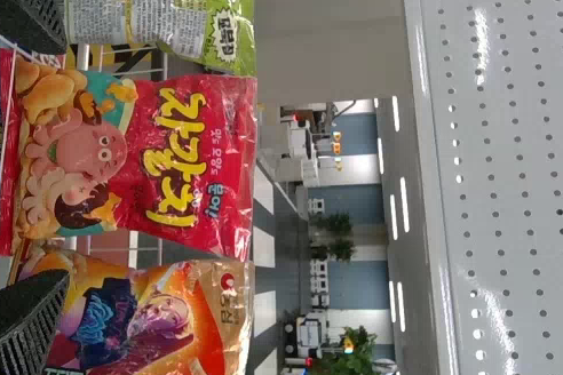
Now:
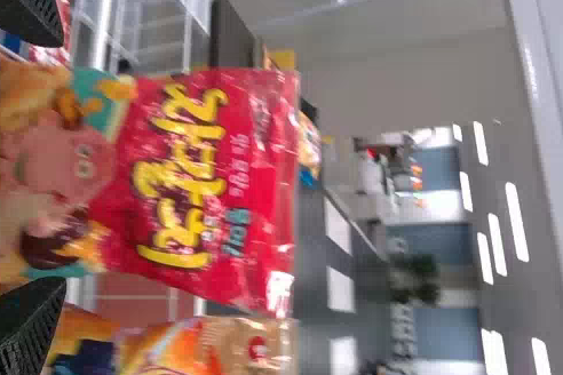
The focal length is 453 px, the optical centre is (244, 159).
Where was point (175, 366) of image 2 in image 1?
[174, 294]
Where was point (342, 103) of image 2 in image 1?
[274, 74]
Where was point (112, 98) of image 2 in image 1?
[121, 100]
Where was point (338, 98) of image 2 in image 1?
[270, 70]
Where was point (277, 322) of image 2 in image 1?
[241, 263]
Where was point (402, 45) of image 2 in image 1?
[330, 24]
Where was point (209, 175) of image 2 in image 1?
[195, 159]
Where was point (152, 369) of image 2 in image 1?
[159, 296]
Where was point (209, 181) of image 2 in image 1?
[195, 163]
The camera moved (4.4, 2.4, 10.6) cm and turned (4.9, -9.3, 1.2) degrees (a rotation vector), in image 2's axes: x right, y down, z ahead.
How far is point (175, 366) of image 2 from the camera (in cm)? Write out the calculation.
Match in image 1: (174, 294)
Lens distortion: small
With the camera's turn undone = (174, 294) rotated by (-4.9, 9.3, -1.2) degrees = (250, 336)
Parallax in x = 250 - 175 = 75 px
Pixels from centre = 250 - 244 = 6 px
Depth = (focal length * move right - pixels from centre * move ahead) / parallax = (453 * 4.4 - 6 * 10.6) / 75 = (1993.2 - 63.6) / 75 = 1929.6 / 75 = 25.7 cm
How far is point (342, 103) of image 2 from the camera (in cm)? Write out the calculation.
Match in image 1: (274, 74)
Lens distortion: small
With the camera's turn undone = (274, 74) rotated by (-4.9, 9.3, -1.2) degrees = (347, 111)
Parallax in y = 111 - 103 = 8 px, too small to triangulate
Estimated depth ~ 198.8 cm
